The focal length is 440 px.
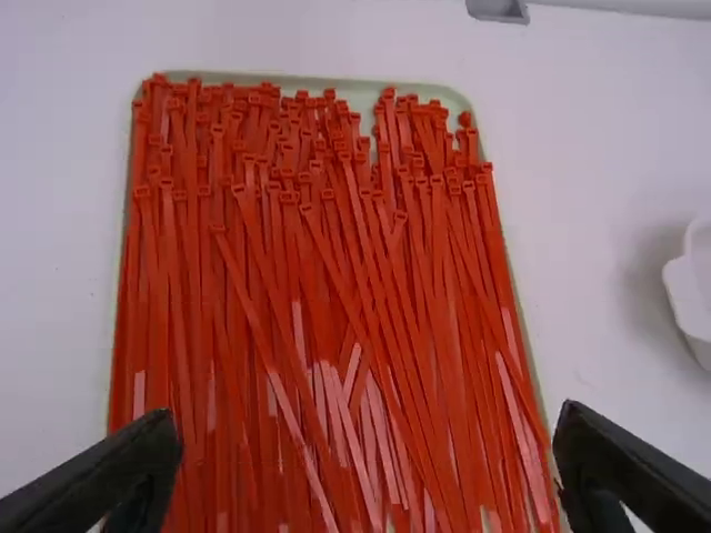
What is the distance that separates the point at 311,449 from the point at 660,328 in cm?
28.1

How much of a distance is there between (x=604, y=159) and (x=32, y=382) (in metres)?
0.456

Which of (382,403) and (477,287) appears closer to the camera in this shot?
(382,403)

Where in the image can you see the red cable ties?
(312, 312)

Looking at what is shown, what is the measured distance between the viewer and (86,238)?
267 millimetres

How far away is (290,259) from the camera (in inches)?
10.99

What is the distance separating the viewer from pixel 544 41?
43.3 centimetres

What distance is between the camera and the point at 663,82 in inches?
17.60

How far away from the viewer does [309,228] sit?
289 millimetres

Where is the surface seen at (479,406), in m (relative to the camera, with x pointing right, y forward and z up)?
(0.073, 0.276, -0.087)

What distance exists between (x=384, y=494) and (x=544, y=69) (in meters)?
0.401

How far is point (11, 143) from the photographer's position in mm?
280

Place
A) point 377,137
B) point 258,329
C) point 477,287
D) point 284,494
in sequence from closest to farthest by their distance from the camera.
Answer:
point 284,494 < point 258,329 < point 477,287 < point 377,137

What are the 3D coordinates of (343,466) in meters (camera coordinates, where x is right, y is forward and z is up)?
(-0.012, 0.244, -0.111)

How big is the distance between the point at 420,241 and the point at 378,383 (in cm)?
10.2

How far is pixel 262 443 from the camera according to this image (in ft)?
0.787

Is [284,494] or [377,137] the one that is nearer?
[284,494]

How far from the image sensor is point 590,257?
0.346 meters
